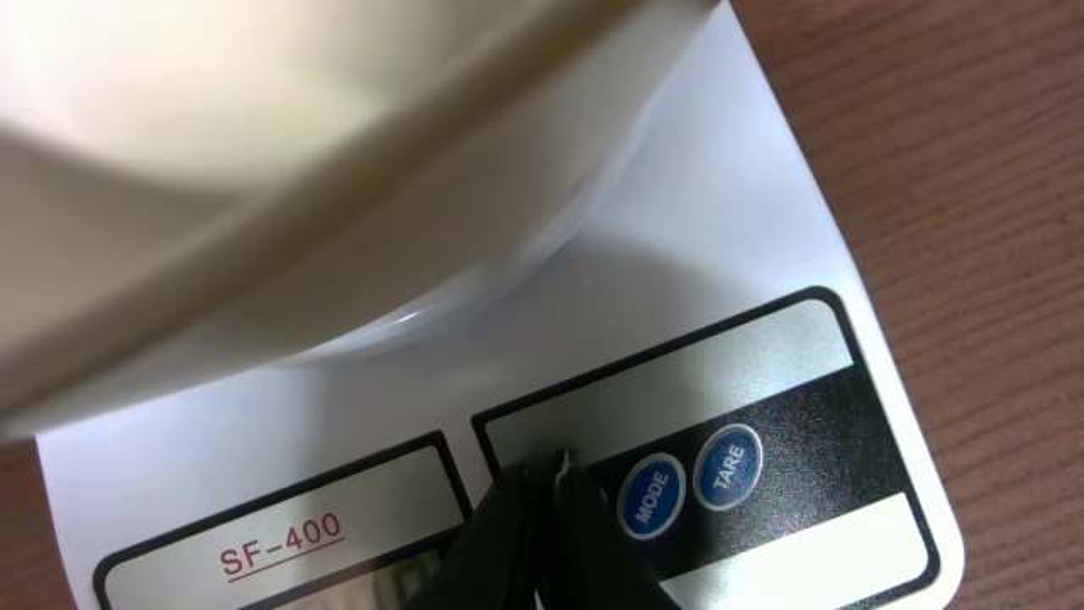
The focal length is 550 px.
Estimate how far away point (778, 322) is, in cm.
9.5
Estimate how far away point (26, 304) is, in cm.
9.9
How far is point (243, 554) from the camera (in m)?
0.096
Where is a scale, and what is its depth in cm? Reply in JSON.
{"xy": [276, 490], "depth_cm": 9.6}
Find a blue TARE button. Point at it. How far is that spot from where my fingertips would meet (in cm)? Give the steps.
Where the fingertips would meet: at (541, 500), depth ≈ 9.5 cm
Blue TARE button: at (732, 454), depth ≈ 9.4 cm
Forward = object depth - fingertip depth = 9.4 - 9.5 = -0.1 cm
Right of the fingertips ≈ 3.3 cm
Down from the fingertips ≈ -0.8 cm
Total distance = sqrt(forward^2 + right^2 + down^2) = sqrt((-0.1)^2 + 3.3^2 + (-0.8)^2) = 3.4 cm
